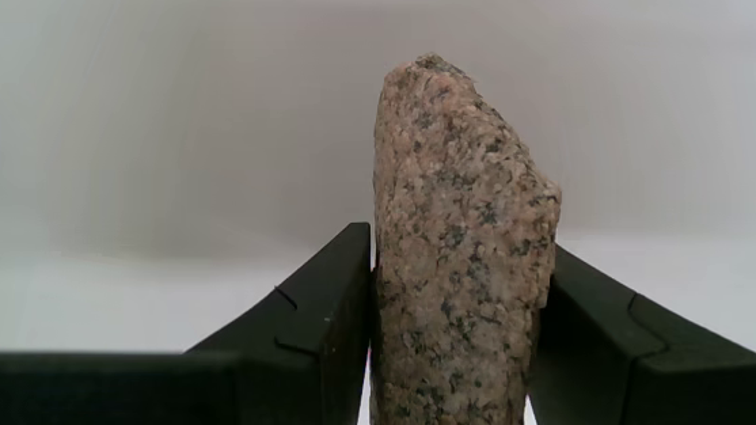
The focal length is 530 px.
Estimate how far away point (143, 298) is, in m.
0.133
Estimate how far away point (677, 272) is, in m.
0.150
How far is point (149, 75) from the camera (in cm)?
13.7
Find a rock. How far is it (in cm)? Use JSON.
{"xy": [497, 236], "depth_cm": 7.4}
